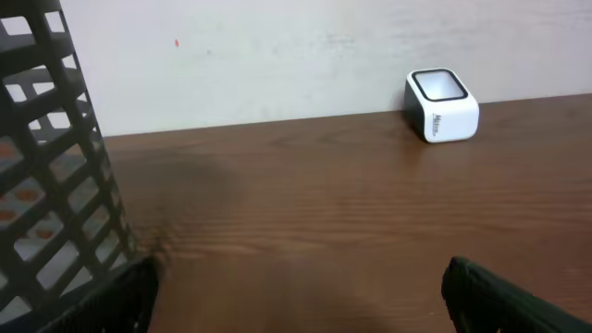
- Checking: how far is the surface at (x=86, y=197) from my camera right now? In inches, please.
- Approx. 7.4 inches.
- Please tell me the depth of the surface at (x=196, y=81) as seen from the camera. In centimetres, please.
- Approx. 55.6 centimetres.
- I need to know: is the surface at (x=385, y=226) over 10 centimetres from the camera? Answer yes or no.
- Yes.
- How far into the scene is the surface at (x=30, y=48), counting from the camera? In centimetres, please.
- Approx. 14.9 centimetres.
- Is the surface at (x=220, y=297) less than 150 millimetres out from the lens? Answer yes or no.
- No.
